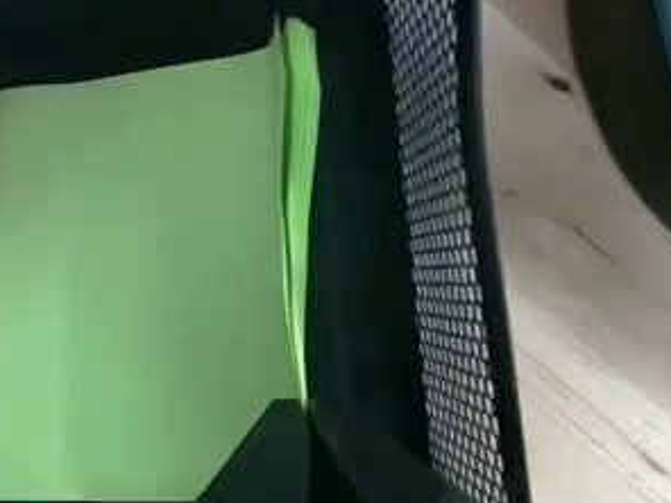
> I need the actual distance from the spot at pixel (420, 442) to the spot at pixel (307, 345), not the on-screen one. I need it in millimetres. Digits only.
32
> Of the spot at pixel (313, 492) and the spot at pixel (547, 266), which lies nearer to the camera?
spot at pixel (313, 492)
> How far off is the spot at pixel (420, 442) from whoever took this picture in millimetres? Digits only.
156
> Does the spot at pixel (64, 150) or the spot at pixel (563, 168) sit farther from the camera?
spot at pixel (563, 168)
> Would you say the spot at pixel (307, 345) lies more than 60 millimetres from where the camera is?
Yes.
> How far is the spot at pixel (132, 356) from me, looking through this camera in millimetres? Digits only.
140
